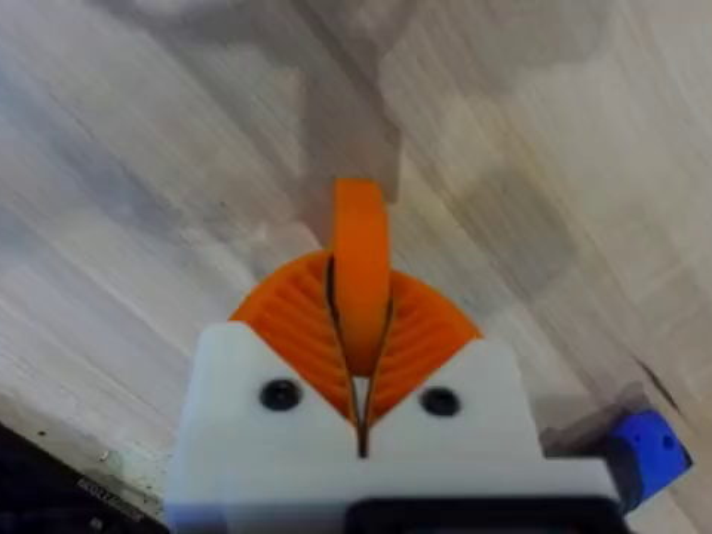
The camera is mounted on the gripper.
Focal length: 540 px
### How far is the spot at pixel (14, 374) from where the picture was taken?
About 10.5 inches from the camera.

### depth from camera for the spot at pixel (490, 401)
About 5.3 inches.

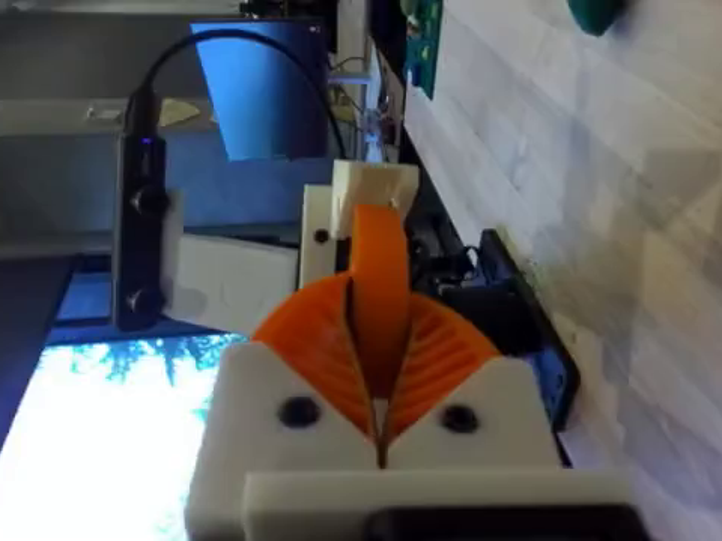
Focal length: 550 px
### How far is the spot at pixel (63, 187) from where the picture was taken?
About 117.2 inches from the camera.

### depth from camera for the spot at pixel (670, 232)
About 11.9 inches.

